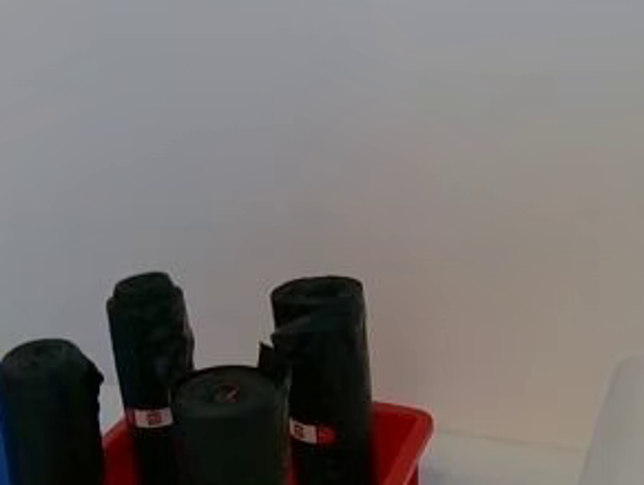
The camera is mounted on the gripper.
<question>Tell me how far into the scene the spot at pixel (589, 406) sits, measured from the camera. Answer in mm. Tell me briefly.</question>
<answer>Maybe 565 mm.</answer>
<question>Tell me how far into the scene the spot at pixel (266, 76) sits, measured from the camera. Answer in mm. Tell me briefly.</question>
<answer>Maybe 580 mm.</answer>
<question>Tell me how far into the scene the spot at pixel (574, 351) sits, measured from the camera. Answer in mm. Tell me briefly.</question>
<answer>Maybe 557 mm.</answer>
